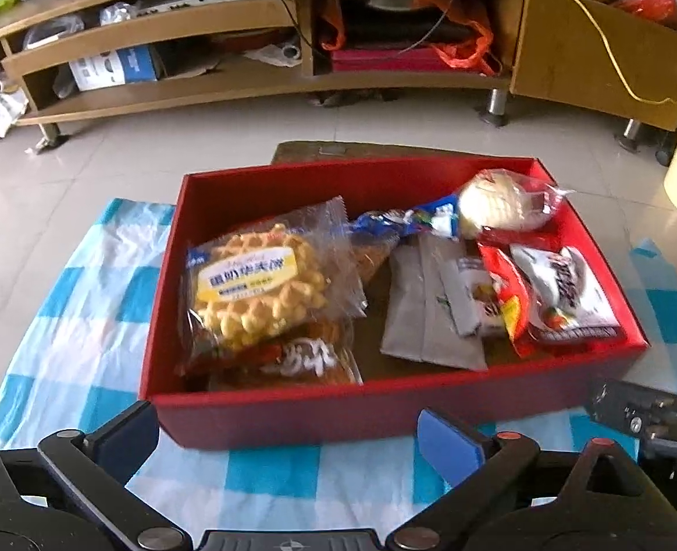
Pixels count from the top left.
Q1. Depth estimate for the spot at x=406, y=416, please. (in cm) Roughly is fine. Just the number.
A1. 22

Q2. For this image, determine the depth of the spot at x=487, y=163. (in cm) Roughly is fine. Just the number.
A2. 32

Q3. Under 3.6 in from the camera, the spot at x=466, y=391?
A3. no

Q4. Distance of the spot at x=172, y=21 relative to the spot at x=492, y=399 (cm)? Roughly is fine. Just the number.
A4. 79

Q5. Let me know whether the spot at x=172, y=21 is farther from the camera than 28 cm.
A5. yes

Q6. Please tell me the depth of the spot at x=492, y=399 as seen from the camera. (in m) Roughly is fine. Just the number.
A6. 0.22

